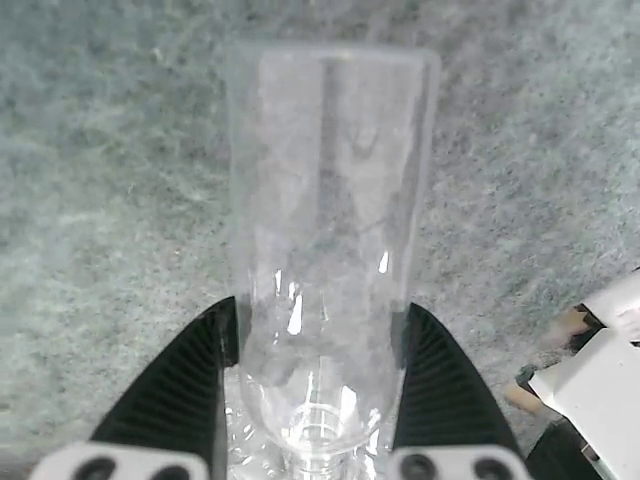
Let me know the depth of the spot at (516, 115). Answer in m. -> 0.151 m, roughly.
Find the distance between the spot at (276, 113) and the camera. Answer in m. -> Somewhere near 0.118 m.
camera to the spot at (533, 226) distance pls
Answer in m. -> About 0.179 m.
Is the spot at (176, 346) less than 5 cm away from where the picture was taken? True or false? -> False.
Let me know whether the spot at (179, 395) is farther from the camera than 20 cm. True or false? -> False.
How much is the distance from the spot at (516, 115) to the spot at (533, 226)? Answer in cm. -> Roughly 4.9 cm.
